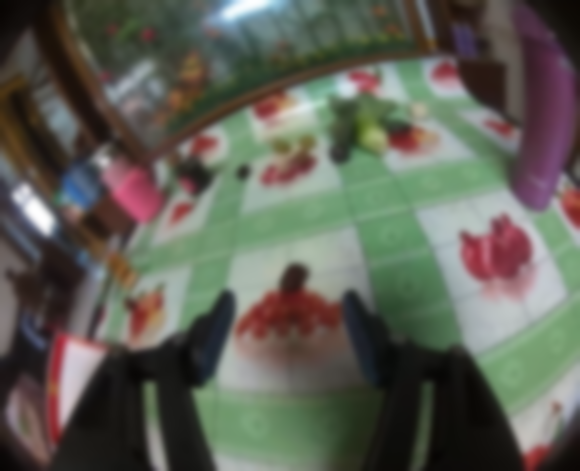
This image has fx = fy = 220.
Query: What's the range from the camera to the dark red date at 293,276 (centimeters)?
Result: about 17.4 cm
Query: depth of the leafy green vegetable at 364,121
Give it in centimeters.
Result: about 24.6 cm
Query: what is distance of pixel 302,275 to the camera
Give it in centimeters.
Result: about 17.7 cm
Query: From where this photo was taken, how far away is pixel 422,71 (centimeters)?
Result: about 29.0 cm
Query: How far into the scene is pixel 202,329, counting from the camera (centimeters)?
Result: about 8.1 cm
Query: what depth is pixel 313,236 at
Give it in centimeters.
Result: about 21.4 cm
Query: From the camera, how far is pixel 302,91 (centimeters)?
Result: about 36.5 cm
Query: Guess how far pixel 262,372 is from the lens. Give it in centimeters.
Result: about 14.8 cm
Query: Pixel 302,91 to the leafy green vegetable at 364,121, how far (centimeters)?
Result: about 19.4 cm
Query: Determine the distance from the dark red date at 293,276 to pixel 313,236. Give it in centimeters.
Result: about 5.5 cm
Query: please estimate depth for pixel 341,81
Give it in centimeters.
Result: about 34.2 cm
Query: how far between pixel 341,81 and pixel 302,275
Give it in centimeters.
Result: about 38.2 cm
